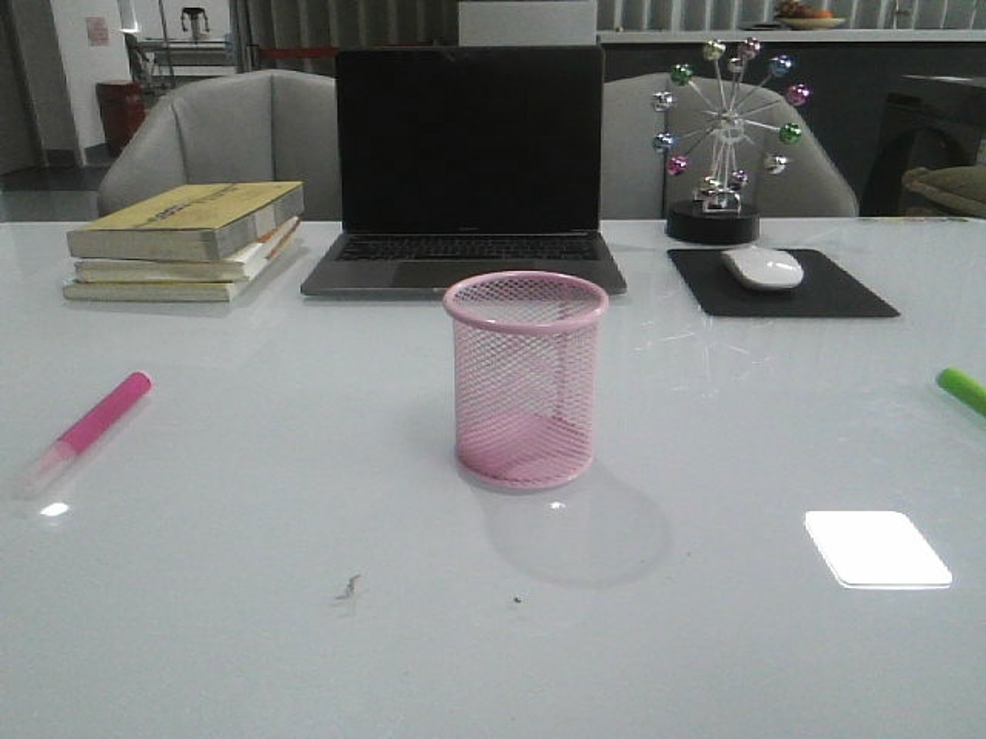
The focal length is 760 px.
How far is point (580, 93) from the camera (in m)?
0.853
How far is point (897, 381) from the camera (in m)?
0.534
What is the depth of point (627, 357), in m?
0.572
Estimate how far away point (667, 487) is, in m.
0.416
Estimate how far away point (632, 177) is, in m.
1.124
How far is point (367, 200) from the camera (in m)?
0.880
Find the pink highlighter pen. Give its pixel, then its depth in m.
(136, 387), 0.505 m
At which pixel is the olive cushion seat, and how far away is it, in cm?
(968, 182), 155.0 cm
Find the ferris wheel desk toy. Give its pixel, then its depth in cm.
(717, 214), 85.7 cm
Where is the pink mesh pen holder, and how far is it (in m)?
(526, 342), 0.380 m
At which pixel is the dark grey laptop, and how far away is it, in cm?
(455, 165), 87.3 cm
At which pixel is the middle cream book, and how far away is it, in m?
(245, 262), 0.704 m
